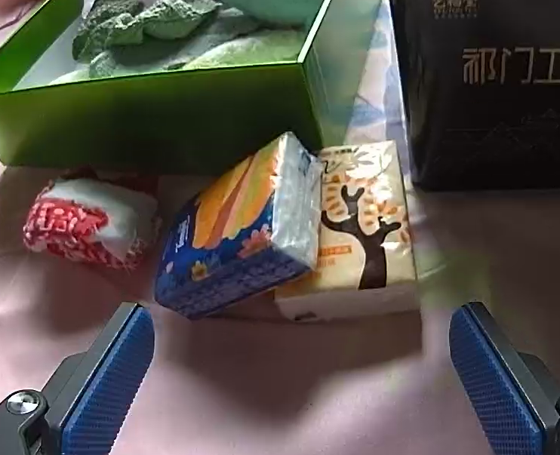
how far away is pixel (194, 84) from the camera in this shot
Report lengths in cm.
around 19.4 cm
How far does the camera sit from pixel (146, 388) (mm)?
around 183 mm
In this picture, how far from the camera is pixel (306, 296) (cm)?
around 16.8 cm
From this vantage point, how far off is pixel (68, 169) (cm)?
around 29.2 cm
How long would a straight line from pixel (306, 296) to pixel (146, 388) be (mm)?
around 81 mm
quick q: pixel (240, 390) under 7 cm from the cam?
no
